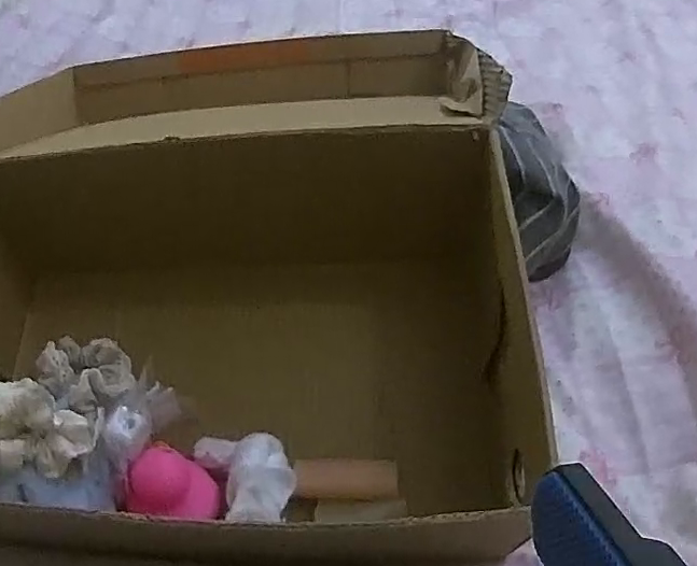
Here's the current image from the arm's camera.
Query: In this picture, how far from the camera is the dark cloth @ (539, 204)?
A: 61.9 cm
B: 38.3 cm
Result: B
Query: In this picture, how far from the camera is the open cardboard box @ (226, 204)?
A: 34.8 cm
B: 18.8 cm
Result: A
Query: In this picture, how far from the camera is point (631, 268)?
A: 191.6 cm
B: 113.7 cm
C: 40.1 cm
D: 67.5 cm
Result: C
